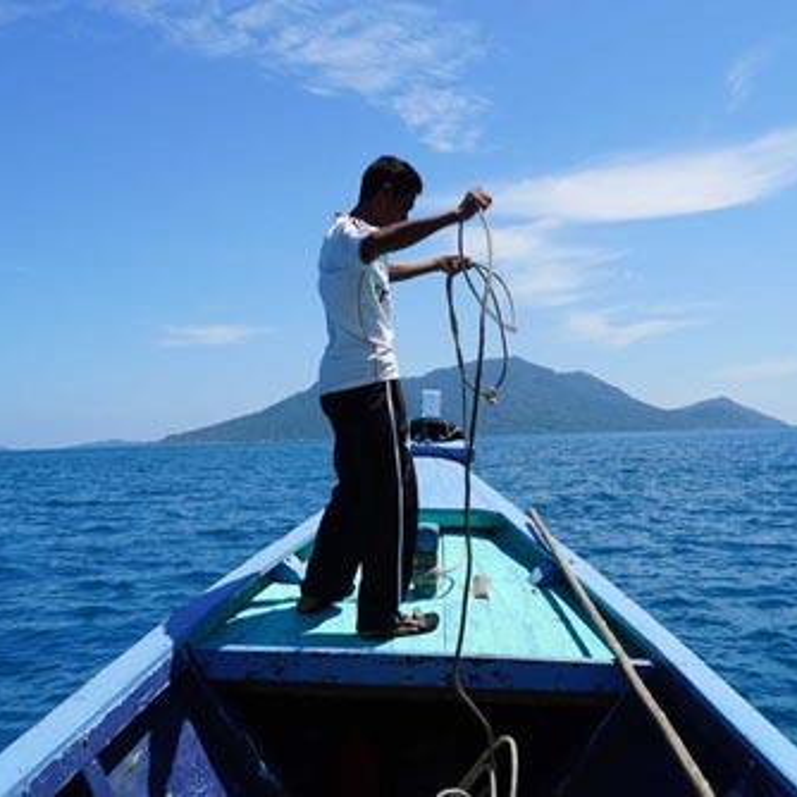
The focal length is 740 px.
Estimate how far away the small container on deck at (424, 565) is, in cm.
368.8
